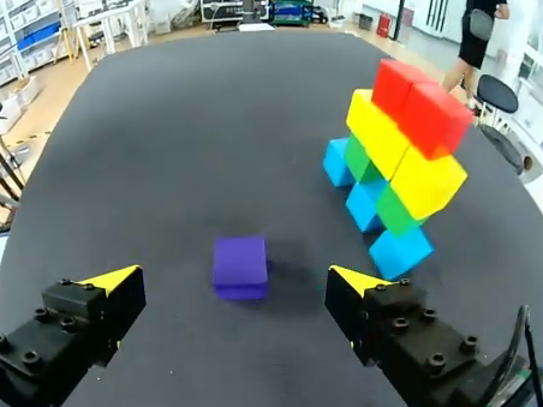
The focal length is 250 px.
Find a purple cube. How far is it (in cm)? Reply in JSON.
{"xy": [238, 267], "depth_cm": 13.5}
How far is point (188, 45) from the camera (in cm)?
48.2
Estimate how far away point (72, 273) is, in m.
0.156
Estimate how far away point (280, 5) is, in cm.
327.7
